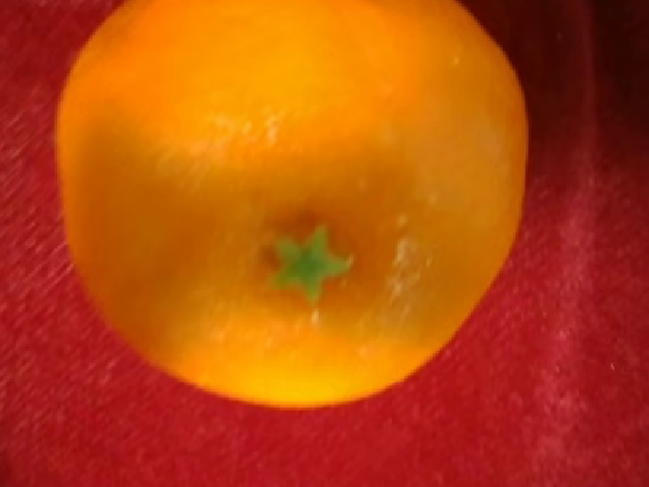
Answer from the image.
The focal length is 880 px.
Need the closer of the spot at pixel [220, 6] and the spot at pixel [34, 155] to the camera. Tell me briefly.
Going with the spot at pixel [220, 6].
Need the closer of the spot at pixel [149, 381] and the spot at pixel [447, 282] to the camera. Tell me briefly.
Going with the spot at pixel [447, 282].
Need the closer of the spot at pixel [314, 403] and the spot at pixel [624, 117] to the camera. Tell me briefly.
Going with the spot at pixel [314, 403].
